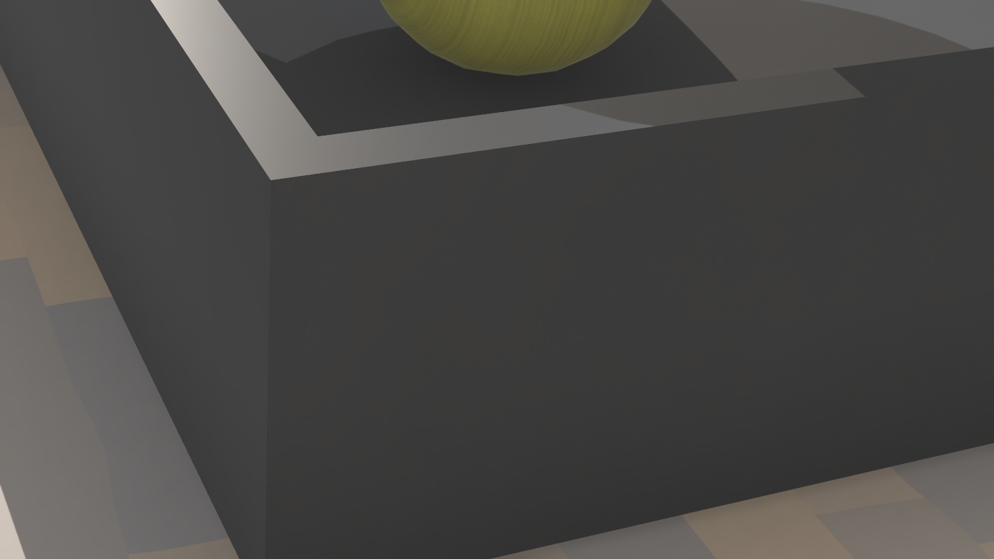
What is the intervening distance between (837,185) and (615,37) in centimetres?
14.7

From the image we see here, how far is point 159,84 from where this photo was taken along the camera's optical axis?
29.8 cm

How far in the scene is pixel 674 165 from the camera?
0.906ft

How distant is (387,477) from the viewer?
285 mm

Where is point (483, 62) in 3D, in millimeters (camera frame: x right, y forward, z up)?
(-3, 426, 49)

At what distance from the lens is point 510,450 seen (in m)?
0.292

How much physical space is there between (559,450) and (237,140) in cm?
7.4

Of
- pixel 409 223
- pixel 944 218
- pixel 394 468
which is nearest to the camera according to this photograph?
pixel 409 223

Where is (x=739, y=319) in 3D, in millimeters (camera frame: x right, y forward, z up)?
(38, 298, -6)

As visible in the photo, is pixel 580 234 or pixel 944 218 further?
pixel 944 218

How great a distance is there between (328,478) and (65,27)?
12.5cm

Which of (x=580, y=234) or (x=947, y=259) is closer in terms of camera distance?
(x=580, y=234)

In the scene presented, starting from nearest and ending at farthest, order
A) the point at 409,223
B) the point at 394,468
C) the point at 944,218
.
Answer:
the point at 409,223 < the point at 394,468 < the point at 944,218

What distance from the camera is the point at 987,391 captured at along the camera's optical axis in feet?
1.090

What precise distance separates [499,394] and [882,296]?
0.224 feet

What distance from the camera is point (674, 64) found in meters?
0.460

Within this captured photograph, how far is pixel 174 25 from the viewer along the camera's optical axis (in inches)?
11.31

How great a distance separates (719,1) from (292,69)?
12.1cm

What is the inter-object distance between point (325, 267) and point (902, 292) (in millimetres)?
103

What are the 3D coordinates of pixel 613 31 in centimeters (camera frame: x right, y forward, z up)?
(2.6, 42.4, 5.6)

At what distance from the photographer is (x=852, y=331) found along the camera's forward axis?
12.21 inches

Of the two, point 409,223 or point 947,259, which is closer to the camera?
point 409,223

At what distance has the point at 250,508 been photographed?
0.287m
